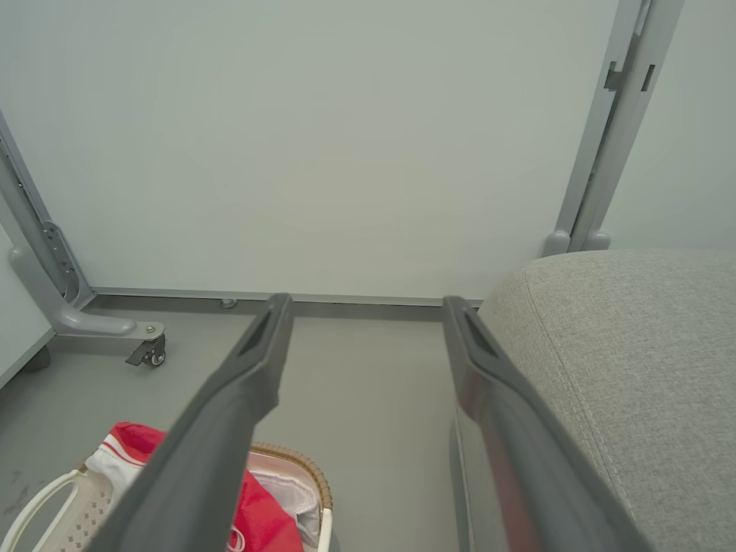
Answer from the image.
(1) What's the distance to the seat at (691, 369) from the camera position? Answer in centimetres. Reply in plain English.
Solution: From the viewpoint of this photo, the seat at (691, 369) is 25.9 cm away.
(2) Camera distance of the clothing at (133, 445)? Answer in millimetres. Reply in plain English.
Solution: The clothing at (133, 445) lies at roughly 413 mm from the camera.
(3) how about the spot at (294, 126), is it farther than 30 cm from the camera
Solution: yes
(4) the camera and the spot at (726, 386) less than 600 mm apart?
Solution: yes
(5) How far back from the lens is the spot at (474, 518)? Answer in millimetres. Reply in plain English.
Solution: Seen from the camera, the spot at (474, 518) lies at a depth of 376 mm.
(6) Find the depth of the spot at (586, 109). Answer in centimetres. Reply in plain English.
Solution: The spot at (586, 109) appears at a camera distance of 56.8 cm.
